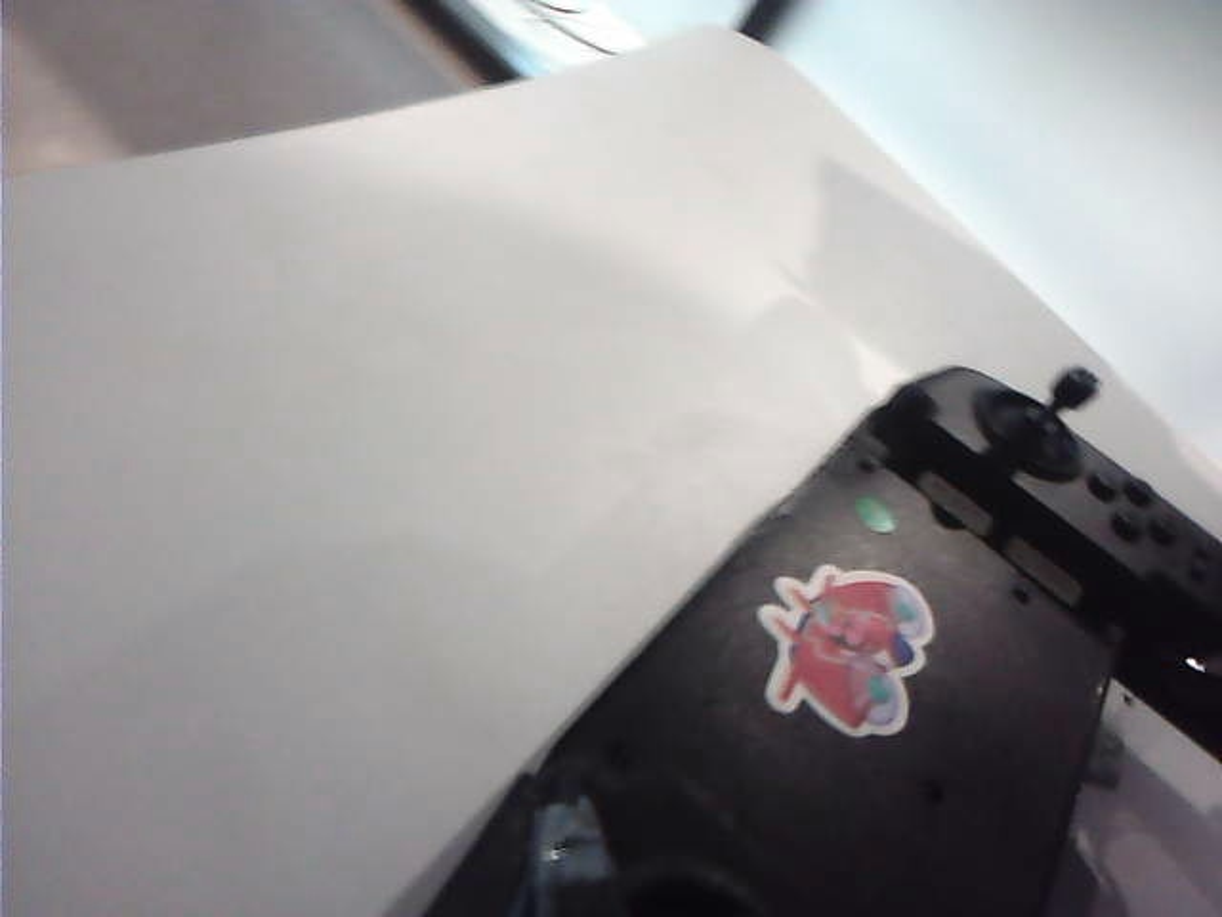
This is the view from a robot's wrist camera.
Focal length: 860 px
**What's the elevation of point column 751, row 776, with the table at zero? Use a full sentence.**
Measured up from the table, point column 751, row 776 is at 2.9 centimeters.

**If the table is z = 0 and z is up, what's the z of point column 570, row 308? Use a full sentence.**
Measured up from the table, point column 570, row 308 is at 0.0 centimeters.

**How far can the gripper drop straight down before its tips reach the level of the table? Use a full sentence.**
The tool tip's height over the table is 5.9 centimeters.

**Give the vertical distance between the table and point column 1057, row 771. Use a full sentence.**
Point column 1057, row 771 is 3.5 centimeters above the table.

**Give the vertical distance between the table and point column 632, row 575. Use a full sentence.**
Measured up from the table, point column 632, row 575 is at 0.0 centimeters.

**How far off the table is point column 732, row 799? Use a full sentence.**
Relative to the table, the height of point column 732, row 799 is 2.8 centimeters.

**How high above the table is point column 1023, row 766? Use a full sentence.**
Point column 1023, row 766 is 3.4 centimeters above the table.

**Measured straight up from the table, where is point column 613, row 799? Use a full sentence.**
Measured up from the table, point column 613, row 799 is at 2.7 centimeters.

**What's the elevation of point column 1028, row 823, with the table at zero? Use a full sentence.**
Measured up from the table, point column 1028, row 823 is at 3.4 centimeters.

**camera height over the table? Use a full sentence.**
The camera is 14.9 centimeters above the table.

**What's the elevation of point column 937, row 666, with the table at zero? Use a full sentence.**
Relative to the table, the height of point column 937, row 666 is 3.1 centimeters.

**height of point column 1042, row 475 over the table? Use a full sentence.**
Relative to the table, the height of point column 1042, row 475 is 4.6 centimeters.

